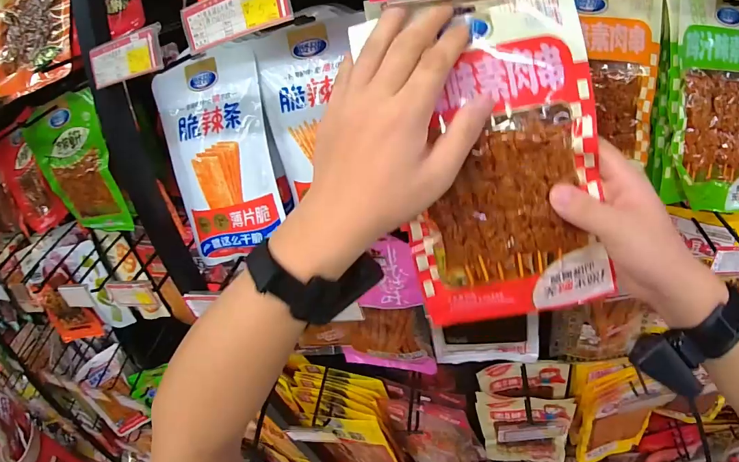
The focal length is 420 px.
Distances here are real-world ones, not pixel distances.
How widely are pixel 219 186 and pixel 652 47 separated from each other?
1.697 feet

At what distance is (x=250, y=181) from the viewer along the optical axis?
1.588 feet

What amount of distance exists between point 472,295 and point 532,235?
7.7cm

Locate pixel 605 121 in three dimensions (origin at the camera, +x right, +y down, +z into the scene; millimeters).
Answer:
(267, -128, 418)

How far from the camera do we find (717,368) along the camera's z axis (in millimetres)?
232

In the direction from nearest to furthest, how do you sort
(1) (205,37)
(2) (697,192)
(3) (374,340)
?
(1) (205,37)
(2) (697,192)
(3) (374,340)

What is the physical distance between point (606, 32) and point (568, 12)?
19.2cm

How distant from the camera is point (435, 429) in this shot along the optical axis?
0.70 m

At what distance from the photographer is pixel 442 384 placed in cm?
81.9

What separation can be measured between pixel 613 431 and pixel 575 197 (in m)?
0.66

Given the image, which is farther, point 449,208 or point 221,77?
point 221,77

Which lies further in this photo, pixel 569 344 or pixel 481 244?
pixel 569 344

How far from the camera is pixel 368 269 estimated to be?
317 mm

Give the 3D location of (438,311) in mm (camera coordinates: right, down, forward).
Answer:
(59, 70, 360)

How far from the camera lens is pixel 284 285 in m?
0.27

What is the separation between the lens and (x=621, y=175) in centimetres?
26.3

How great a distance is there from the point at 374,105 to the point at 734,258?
0.39 metres

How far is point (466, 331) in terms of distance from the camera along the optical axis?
660 millimetres

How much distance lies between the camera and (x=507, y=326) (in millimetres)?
642

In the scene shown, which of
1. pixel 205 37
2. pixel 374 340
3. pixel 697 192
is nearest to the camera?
pixel 205 37

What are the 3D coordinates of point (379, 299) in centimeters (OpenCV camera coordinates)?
(1.2, 9.6, 59.5)

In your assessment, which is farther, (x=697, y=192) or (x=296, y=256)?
(x=697, y=192)

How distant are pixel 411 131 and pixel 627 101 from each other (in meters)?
0.31
